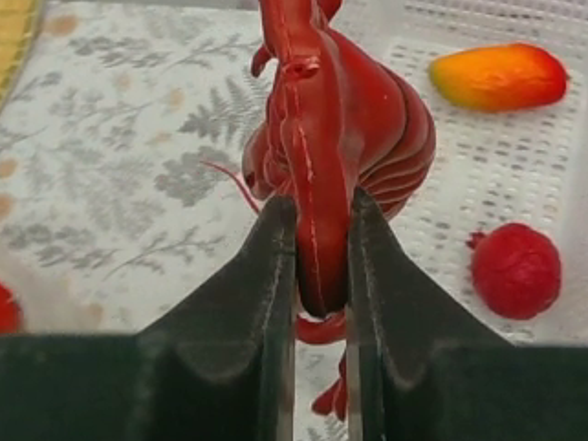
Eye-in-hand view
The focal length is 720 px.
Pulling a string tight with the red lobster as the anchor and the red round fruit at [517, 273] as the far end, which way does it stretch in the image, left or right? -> right
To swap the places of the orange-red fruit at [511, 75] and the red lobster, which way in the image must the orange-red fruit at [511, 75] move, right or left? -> left
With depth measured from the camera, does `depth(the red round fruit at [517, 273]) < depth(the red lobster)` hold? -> no
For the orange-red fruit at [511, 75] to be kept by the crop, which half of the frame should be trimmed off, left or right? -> left
